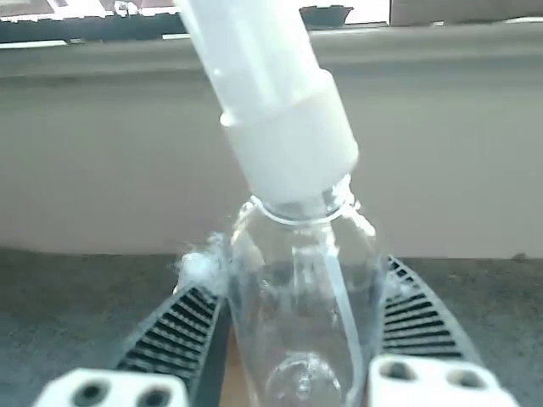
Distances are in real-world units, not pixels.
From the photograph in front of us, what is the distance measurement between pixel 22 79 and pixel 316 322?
0.486 m

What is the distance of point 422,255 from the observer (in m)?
0.462

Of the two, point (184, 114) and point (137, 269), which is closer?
point (184, 114)

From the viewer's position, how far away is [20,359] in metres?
0.359

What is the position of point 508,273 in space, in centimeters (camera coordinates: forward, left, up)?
(42.0, -26.0, -7.7)

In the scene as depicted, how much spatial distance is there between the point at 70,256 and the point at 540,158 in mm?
583

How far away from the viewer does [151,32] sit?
392 millimetres

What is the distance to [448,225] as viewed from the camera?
441 mm

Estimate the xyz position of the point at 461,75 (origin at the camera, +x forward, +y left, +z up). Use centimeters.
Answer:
(37.4, -18.6, 12.5)

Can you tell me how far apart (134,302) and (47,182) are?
213 millimetres

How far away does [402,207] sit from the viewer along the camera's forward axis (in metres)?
0.441

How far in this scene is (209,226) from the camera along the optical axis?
0.494 m

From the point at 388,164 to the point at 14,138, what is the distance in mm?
460

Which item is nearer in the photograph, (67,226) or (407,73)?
(407,73)

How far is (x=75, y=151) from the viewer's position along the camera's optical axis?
18.87 inches

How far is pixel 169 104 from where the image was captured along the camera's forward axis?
435 mm

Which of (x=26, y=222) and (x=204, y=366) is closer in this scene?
(x=204, y=366)

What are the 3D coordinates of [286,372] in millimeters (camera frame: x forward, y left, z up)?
(116, -5, -51)

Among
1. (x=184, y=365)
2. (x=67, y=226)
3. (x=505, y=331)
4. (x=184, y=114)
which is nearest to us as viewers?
(x=184, y=365)

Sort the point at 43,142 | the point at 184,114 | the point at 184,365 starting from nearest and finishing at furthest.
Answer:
the point at 184,365 → the point at 184,114 → the point at 43,142

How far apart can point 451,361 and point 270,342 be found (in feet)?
0.171

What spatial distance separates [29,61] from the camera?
0.415 metres
